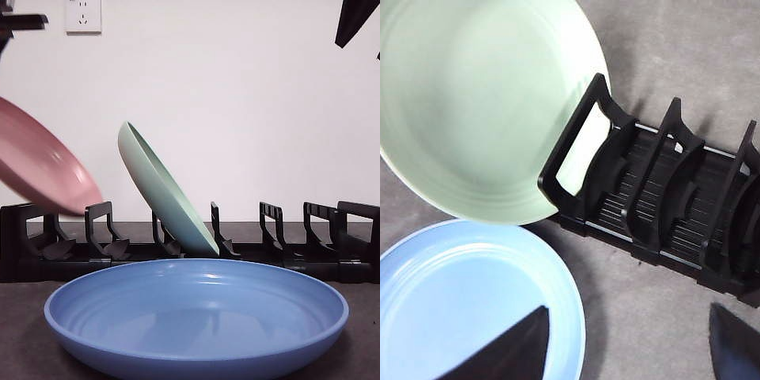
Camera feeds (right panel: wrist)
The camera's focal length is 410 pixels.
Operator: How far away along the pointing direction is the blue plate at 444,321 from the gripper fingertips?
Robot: Approximately 18.6cm
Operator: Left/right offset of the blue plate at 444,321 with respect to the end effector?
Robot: Left: 15.1cm
